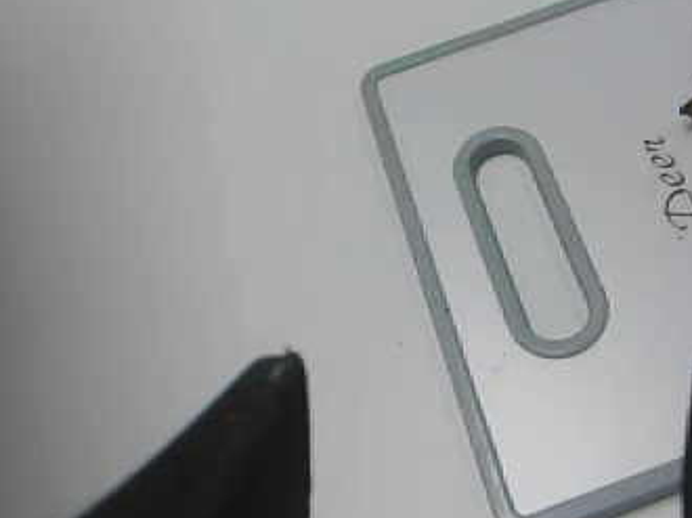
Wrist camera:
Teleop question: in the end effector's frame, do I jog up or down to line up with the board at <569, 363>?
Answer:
down
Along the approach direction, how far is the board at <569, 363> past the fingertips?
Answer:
0.24 m
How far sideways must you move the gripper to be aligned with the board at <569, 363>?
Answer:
right 0.03 m
